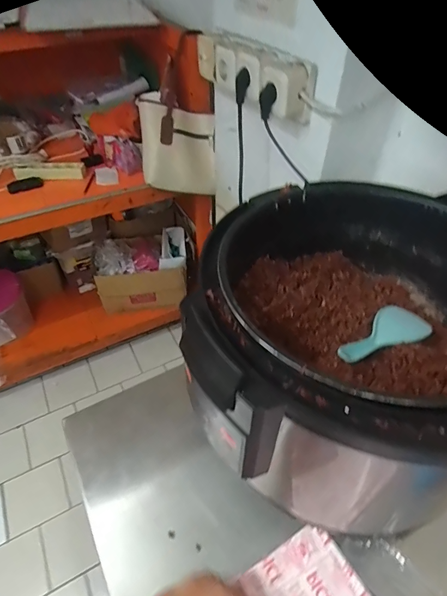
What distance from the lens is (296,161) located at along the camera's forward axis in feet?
2.204

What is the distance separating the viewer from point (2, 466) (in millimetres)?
1228

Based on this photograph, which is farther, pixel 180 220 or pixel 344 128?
pixel 180 220

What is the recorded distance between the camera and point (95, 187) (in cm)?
108.2

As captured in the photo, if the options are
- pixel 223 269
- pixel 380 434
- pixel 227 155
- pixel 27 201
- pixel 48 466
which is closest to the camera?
pixel 380 434

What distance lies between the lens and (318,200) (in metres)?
0.519

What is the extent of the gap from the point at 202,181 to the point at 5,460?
3.710ft

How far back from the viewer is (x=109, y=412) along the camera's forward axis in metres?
0.625

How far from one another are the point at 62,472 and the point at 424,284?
4.222 feet

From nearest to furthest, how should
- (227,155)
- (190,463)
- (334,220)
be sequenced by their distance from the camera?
(334,220)
(190,463)
(227,155)

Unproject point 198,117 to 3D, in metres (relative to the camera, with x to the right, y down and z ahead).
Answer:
(-0.062, -0.452, 0.924)

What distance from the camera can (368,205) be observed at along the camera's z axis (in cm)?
52.1

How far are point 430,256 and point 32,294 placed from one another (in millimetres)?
1406

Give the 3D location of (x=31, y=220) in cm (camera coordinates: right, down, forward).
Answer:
(-52.5, -21.3, 101.3)

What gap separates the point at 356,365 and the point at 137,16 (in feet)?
3.796

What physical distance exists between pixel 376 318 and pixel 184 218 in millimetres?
1046

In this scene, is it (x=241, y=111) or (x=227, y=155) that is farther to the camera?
(x=227, y=155)

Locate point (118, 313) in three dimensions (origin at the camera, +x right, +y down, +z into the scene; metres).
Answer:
(-0.442, 0.065, 1.557)

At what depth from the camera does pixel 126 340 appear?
1.620 meters

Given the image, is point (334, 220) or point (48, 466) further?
point (48, 466)

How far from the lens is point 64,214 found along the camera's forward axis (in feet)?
3.471

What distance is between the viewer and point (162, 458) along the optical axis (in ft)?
2.017

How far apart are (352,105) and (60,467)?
1.370 m
